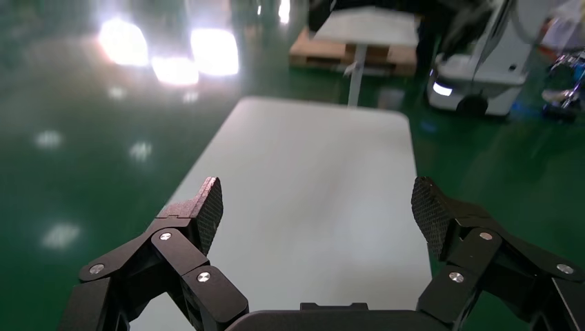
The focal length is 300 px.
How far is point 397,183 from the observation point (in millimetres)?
730

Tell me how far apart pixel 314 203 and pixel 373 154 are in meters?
0.239

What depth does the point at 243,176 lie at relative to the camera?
2.297ft

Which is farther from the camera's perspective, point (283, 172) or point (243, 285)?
point (283, 172)

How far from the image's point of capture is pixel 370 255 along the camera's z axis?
593 mm

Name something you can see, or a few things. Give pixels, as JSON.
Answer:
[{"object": "pallet", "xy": [345, 52]}]

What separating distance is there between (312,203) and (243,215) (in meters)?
0.153

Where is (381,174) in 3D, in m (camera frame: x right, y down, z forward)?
(0.219, 0.012, 0.747)

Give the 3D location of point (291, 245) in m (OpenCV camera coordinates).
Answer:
(-0.004, 0.151, 0.590)

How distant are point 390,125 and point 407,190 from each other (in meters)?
0.259

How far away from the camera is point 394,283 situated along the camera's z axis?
1.830 feet

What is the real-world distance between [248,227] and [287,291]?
0.488 ft

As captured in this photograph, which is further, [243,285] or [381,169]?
[381,169]

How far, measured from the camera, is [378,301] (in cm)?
53.3

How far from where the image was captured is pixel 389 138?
854 millimetres

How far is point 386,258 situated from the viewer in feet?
1.946

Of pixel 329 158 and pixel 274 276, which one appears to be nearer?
pixel 274 276

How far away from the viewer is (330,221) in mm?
638
